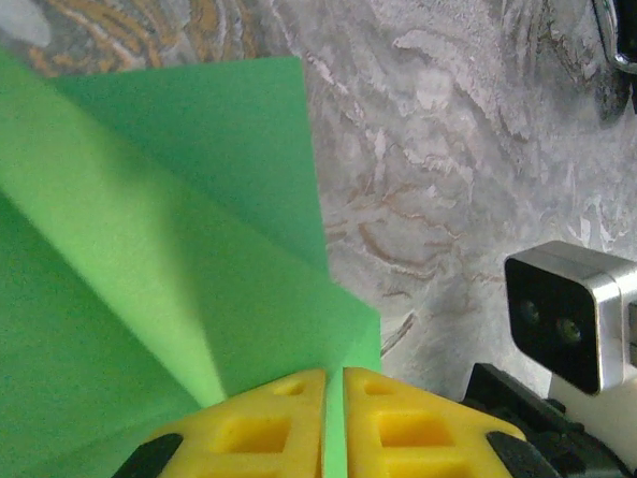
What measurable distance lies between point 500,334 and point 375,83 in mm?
163

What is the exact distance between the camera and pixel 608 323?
126mm

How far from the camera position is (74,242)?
2.84 inches

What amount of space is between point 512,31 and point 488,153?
0.058 m

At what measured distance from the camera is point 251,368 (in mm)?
99

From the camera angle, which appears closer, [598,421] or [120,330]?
[120,330]

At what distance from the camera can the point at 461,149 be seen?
173 mm

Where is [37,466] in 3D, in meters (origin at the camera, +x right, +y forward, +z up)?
(-0.049, 0.074, -0.039)

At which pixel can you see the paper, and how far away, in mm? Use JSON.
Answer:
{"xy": [182, 254], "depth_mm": 84}

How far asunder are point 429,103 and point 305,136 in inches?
2.75

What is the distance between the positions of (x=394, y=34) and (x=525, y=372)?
0.229 m

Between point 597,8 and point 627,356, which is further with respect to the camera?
point 597,8

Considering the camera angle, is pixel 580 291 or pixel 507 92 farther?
pixel 507 92

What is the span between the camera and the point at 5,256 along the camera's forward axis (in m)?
0.066

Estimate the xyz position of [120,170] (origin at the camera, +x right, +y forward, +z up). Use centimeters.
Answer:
(-3.5, 7.5, 1.2)

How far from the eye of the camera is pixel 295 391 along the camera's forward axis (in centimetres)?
8.2

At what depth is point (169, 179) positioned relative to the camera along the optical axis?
3.16 inches

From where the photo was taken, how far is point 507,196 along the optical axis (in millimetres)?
210
